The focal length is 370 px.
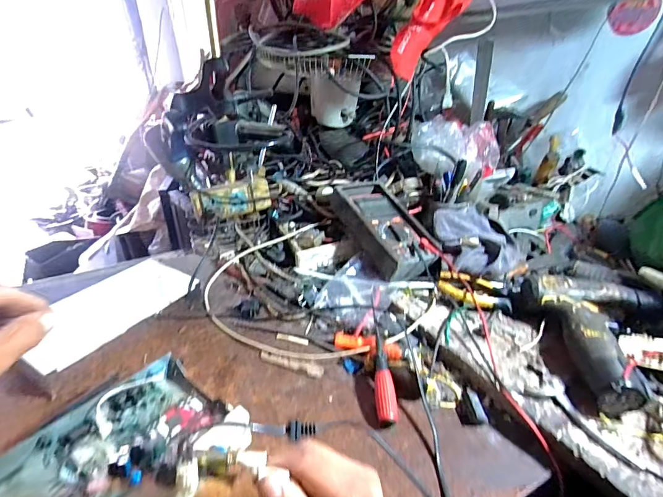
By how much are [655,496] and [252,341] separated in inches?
17.69

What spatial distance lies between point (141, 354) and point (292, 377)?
0.681ft

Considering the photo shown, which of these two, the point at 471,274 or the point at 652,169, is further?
the point at 652,169

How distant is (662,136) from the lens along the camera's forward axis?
2.381 ft

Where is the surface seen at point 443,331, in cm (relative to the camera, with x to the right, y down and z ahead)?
(15.4, 11.5, 50.6)

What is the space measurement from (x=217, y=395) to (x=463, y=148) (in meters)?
0.63

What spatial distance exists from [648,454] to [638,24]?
0.82 m

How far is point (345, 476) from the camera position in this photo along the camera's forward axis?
0.810 ft

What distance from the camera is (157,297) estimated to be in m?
0.55

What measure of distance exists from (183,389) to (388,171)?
624 millimetres

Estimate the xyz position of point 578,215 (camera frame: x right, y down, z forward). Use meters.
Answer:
(0.601, -0.080, 0.892)

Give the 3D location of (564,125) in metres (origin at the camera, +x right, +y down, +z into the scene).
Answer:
(0.562, -0.295, 0.883)

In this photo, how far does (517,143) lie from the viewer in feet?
3.17

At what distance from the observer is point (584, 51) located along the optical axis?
0.78m

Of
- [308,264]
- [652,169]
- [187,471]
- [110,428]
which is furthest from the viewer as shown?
[652,169]

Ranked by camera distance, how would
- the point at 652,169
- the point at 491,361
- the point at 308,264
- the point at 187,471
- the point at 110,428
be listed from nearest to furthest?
the point at 187,471 → the point at 110,428 → the point at 491,361 → the point at 308,264 → the point at 652,169

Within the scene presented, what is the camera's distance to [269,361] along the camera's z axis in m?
0.49

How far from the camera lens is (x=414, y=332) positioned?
1.709ft

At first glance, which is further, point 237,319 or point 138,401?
point 237,319

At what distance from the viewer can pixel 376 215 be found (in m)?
0.67

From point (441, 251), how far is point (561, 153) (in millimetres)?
543

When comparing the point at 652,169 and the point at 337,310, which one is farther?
the point at 652,169

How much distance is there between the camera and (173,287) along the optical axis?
0.56m
